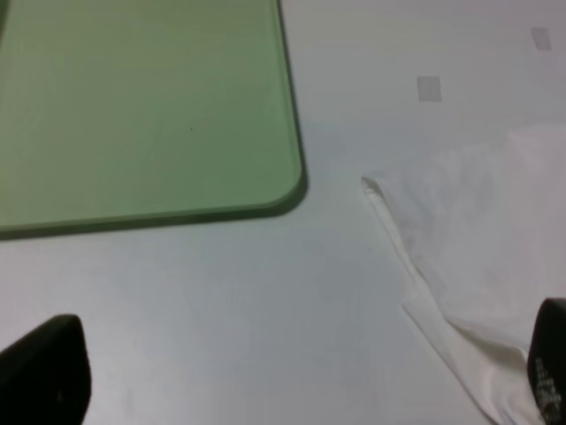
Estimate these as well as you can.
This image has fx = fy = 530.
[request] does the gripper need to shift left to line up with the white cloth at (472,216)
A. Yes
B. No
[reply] B.
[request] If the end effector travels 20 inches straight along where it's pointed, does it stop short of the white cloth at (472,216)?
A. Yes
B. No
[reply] B.
